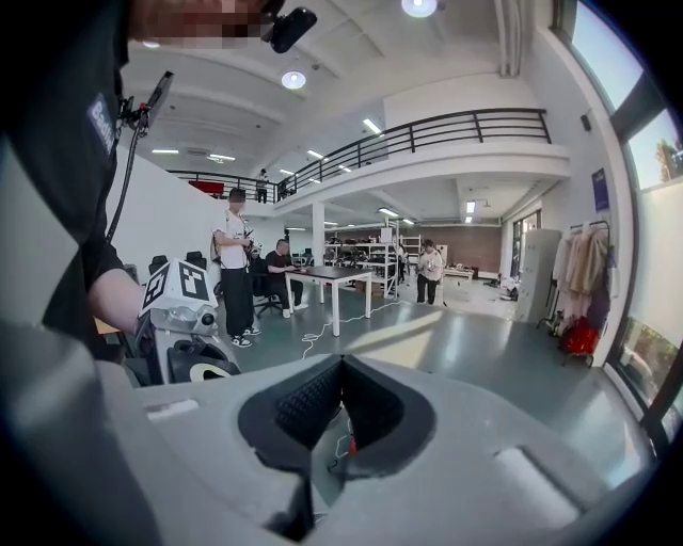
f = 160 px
What's the camera's distance to the spot at <388, 202>?
1: 21.2 ft
2: 13.1 ft
3: 34.5 ft
Answer:
2
Does the spot at <242, 339> appear closer to the camera than the spot at <333, 243> in this picture?
1: Yes
2: No
Answer:
1
Can you tell if the spot at <222, 160> is more than 12 ft away from the camera?
1: No
2: Yes
Answer:
2
Guess how far the spot at <352, 164> is from the lens.
1: 10.6 ft
2: 76.3 ft
3: 20.4 ft
4: 39.5 ft
Answer:
1
How far does the camera sit from the spot at <316, 211>?
1: 25.3 ft
2: 12.9 ft
Answer:
2
Tell me how far it is between the spot at <351, 243> and the spot at <222, 160>.
1: 22.9 ft
2: 6.7 ft
3: 12.4 ft
4: 42.2 ft
Answer:
1
I want to know how far the spot at <351, 243> is from the camera.
1: 7.1 ft
2: 11.5 ft
Answer:
2
If you stretched a string from the spot at <388, 202> straight to the spot at <352, 164>, how long would it be?
1: 2.2 ft
2: 3.1 ft
3: 6.5 ft
4: 4.5 ft
Answer:
4
